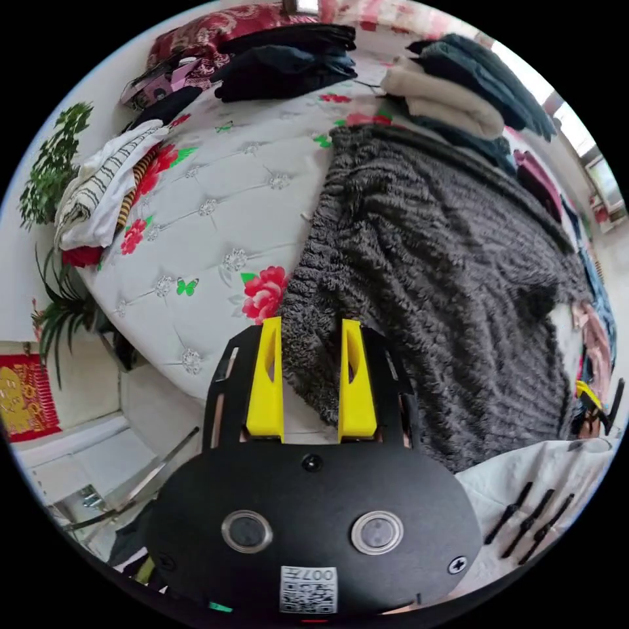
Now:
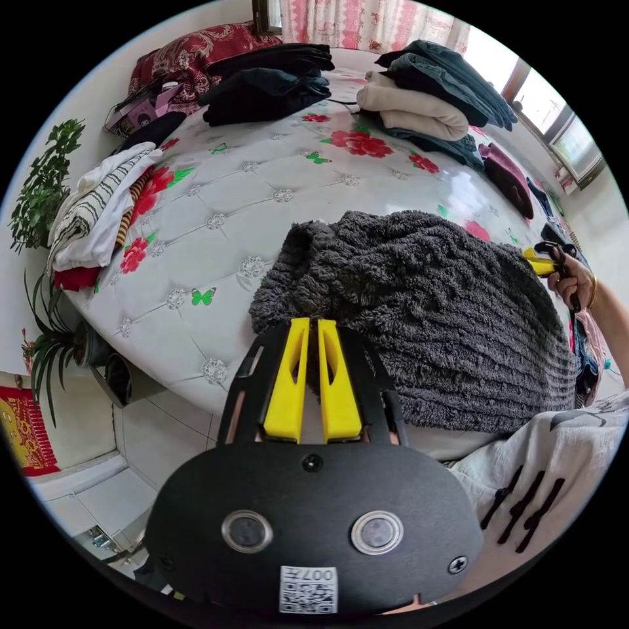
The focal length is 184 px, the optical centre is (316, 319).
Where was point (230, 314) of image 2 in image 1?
[208, 307]
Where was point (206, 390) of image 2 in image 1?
[186, 377]
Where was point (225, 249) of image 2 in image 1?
[212, 239]
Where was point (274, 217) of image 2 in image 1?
[264, 206]
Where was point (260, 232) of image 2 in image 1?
[247, 222]
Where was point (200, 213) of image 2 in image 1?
[194, 198]
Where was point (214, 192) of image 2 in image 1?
[211, 176]
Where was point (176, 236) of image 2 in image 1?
[170, 221]
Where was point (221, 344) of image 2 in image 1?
[199, 336]
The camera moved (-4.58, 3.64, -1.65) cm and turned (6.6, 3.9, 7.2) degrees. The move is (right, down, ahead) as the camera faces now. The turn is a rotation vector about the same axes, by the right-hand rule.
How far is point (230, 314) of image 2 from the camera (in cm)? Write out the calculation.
Match in image 1: (208, 307)
Lens distortion: too large to triangulate
Depth ≈ 23.4 cm
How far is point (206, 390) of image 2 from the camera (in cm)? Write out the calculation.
Match in image 1: (186, 377)
Lens distortion: too large to triangulate
Depth ≈ 21.6 cm
